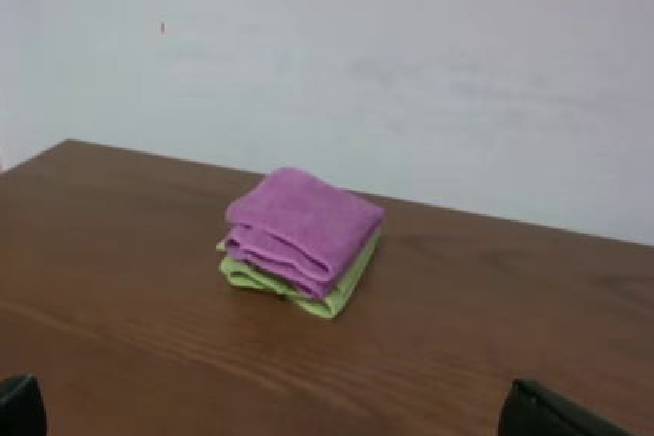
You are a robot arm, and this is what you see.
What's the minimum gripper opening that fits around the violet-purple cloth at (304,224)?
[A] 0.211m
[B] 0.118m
B

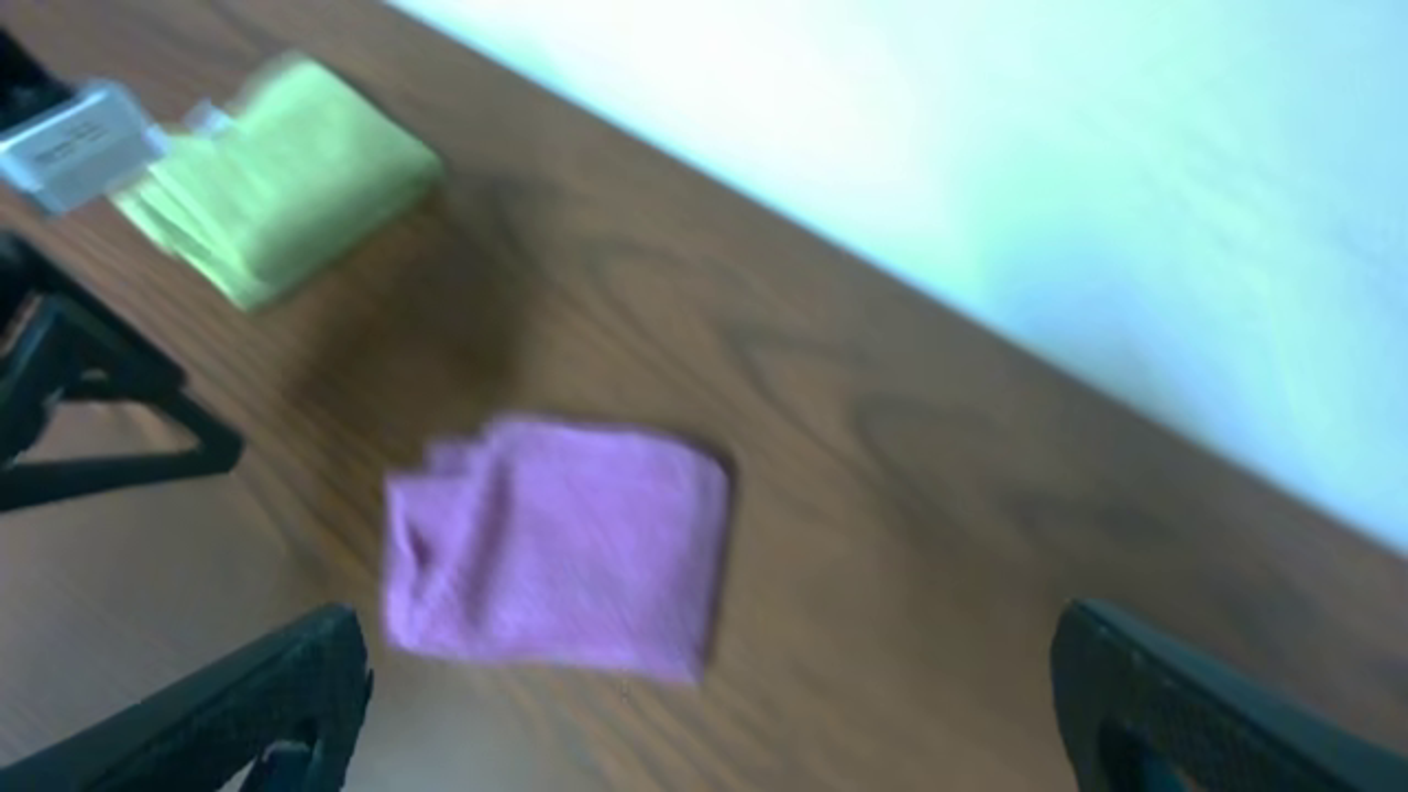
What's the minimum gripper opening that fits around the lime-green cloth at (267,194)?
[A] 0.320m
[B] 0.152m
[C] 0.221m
B

